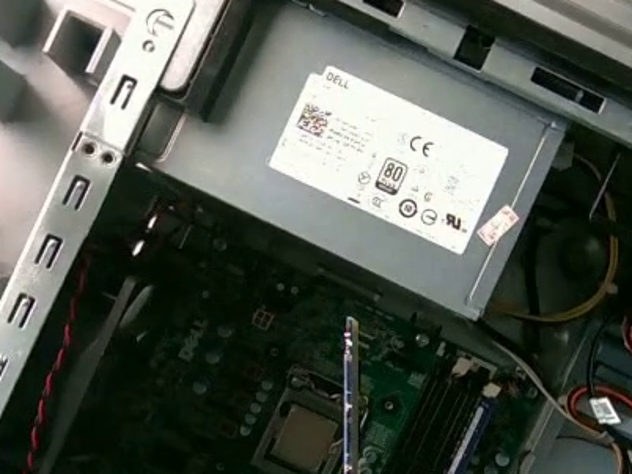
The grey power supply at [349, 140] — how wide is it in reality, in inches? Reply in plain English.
The grey power supply at [349, 140] is approximately 3.0 in in width.

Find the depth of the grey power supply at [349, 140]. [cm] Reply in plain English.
The camera is separated from the grey power supply at [349, 140] by 22.6 cm.

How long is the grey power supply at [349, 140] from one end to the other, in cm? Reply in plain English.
End to end, the grey power supply at [349, 140] spans about 11.6 cm.

